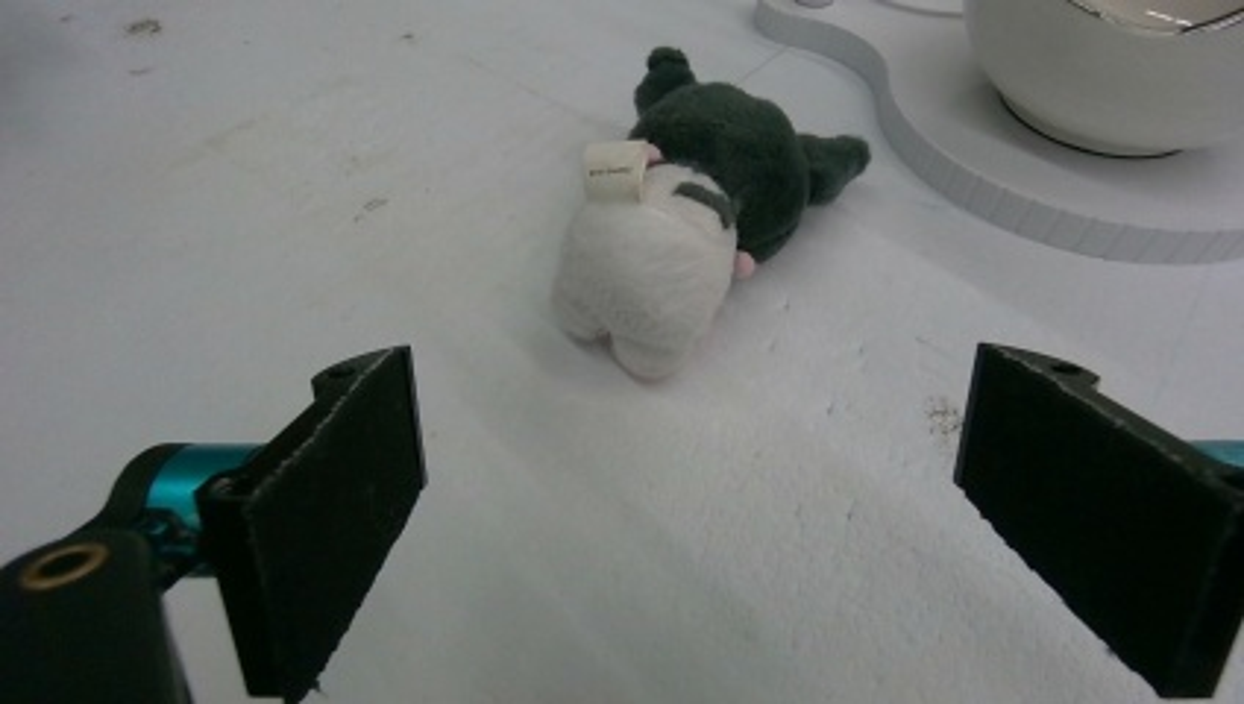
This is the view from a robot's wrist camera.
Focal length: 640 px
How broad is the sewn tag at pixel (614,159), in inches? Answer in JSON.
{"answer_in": 0.6}
